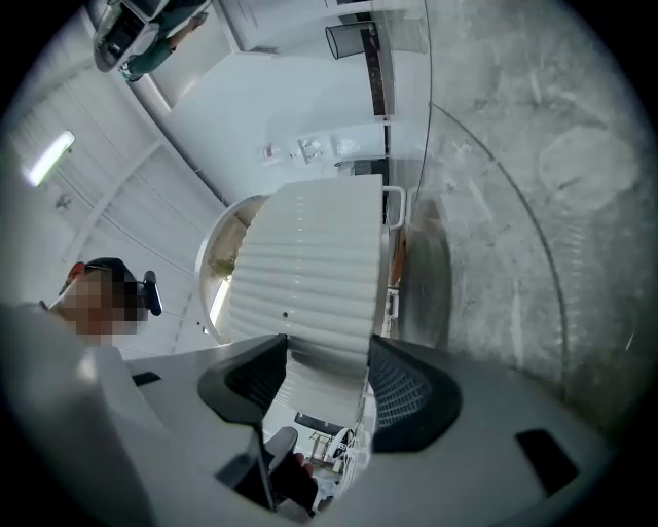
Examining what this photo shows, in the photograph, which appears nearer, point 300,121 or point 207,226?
point 300,121

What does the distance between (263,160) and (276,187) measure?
0.678 meters

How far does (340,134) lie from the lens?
100.7 cm

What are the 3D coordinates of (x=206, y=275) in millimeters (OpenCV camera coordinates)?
(-296, 28, 320)

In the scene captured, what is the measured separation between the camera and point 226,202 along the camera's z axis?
2.459 m

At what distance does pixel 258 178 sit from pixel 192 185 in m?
1.246

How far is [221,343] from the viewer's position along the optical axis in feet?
1.163

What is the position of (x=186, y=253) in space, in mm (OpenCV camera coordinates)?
(-2300, -161, 2010)

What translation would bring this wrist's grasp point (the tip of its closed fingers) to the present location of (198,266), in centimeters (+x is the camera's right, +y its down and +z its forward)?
(-29.5, -4.7, 19.5)

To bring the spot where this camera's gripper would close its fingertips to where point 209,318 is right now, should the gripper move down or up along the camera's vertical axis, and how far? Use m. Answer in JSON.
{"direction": "down", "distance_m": 0.086}

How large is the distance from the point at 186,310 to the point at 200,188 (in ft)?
6.588

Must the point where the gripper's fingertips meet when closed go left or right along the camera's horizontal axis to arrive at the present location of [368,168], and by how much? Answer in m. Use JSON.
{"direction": "right", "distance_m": 0.318}

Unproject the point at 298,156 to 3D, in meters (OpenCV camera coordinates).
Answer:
(-0.276, -0.981, 1.260)

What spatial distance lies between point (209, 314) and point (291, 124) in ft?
5.732

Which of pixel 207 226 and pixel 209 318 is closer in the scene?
pixel 209 318

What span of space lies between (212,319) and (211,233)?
0.738ft

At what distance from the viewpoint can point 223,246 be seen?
1.195 feet

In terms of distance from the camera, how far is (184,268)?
6.524 ft

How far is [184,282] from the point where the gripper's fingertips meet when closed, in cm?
301.1

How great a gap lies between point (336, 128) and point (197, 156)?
2122mm

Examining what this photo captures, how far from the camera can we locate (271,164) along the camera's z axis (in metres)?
1.411

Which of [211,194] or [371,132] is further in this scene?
[211,194]

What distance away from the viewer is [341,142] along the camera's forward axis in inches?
42.09

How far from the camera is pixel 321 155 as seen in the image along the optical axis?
1222mm

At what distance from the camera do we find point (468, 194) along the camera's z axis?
9.1 cm

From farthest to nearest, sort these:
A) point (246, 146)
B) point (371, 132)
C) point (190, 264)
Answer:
point (190, 264), point (246, 146), point (371, 132)

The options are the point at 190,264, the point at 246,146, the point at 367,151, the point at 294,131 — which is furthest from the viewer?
the point at 190,264
